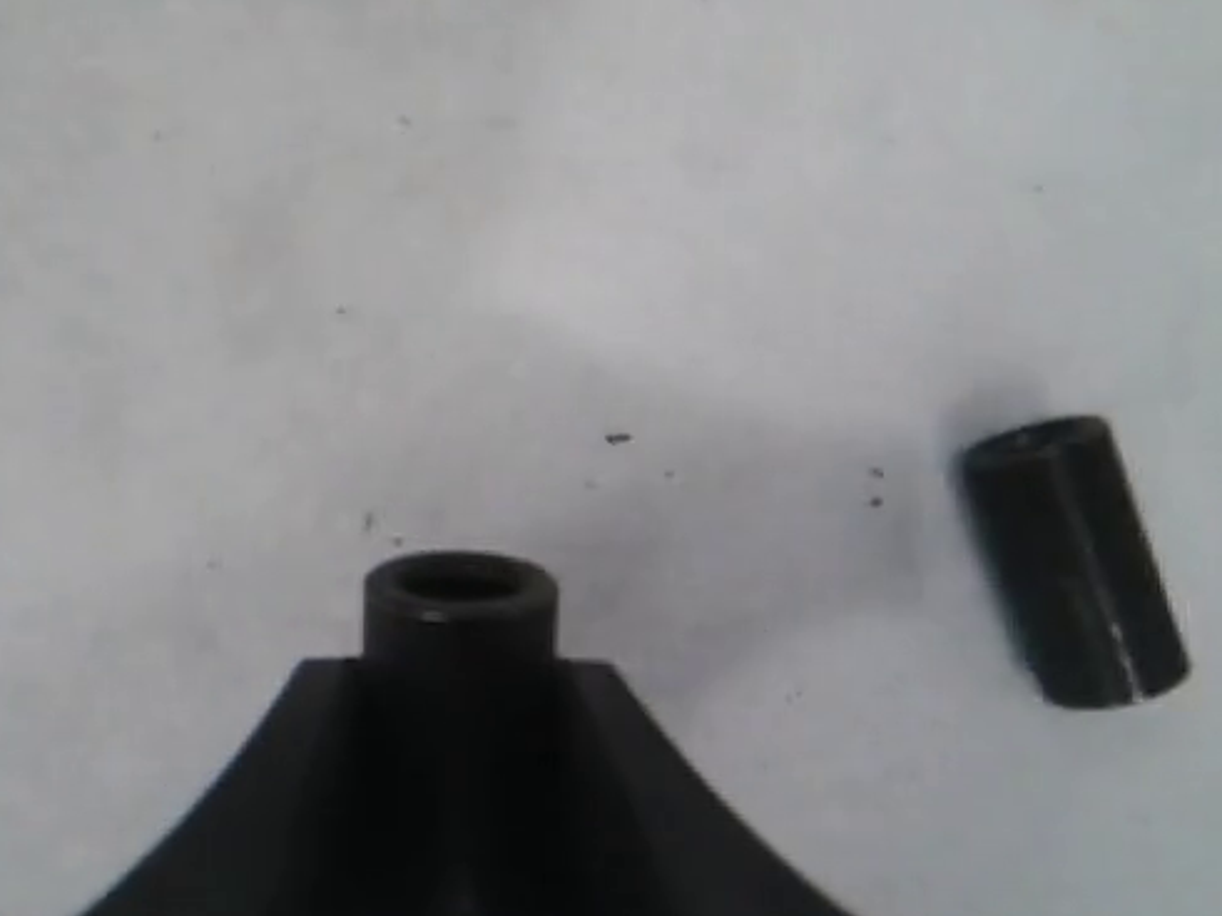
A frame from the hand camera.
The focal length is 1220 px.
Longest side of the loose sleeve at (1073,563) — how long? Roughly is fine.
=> 4 centimetres
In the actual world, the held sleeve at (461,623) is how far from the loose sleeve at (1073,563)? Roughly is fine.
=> 10 centimetres
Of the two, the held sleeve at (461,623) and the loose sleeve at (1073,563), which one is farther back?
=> the loose sleeve
